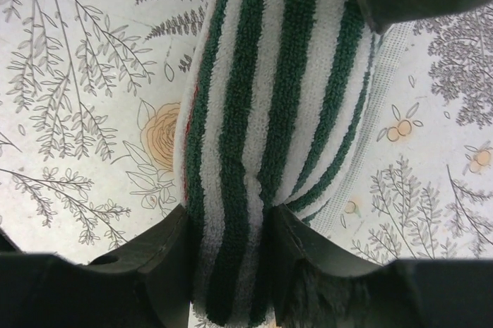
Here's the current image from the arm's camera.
remaining fingertip advance to the roll located at <271, 99> (m):
0.006
the roll located at <271, 99> L/R of the fingertips:
right
